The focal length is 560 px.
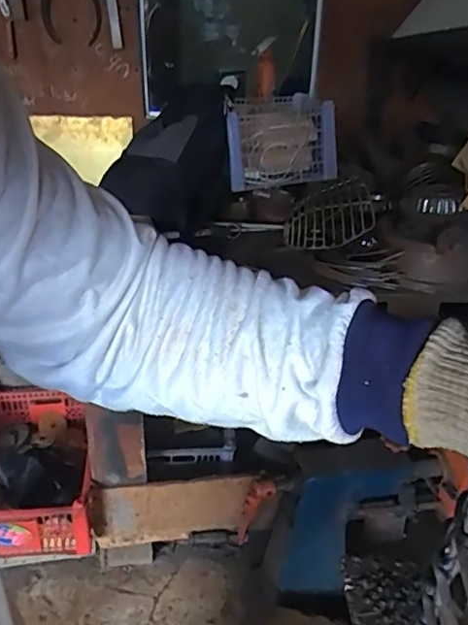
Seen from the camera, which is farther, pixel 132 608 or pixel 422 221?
pixel 132 608

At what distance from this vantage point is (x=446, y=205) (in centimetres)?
107.3

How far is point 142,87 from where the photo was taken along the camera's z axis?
74.44 inches

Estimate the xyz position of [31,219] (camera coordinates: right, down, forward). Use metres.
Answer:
(-0.093, -0.043, 0.254)

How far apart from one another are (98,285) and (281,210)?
1.194 meters

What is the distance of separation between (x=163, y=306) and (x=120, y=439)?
1003mm

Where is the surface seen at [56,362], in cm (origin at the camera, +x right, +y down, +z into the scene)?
(-10.7, 3.0, 33.9)

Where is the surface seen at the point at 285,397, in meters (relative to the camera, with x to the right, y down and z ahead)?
(0.027, 0.043, 0.289)

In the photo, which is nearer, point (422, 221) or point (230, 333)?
point (230, 333)

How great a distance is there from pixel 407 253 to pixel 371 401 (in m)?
0.901

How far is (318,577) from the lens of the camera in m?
1.207

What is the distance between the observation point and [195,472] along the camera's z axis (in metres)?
1.390

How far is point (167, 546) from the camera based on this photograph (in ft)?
4.785

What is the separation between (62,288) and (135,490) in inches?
43.80

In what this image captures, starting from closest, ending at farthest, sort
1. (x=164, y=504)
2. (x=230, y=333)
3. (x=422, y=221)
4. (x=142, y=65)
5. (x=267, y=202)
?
(x=230, y=333)
(x=422, y=221)
(x=164, y=504)
(x=267, y=202)
(x=142, y=65)

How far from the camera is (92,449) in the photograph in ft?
4.165

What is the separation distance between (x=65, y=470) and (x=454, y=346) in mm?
1370

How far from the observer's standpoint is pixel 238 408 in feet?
1.036

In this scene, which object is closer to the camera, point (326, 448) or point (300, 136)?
point (326, 448)

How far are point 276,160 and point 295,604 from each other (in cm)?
104.0

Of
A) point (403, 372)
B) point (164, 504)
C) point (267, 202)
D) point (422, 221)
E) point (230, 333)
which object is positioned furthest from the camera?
point (267, 202)

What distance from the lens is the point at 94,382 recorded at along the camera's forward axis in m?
0.330

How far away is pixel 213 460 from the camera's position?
1391 millimetres
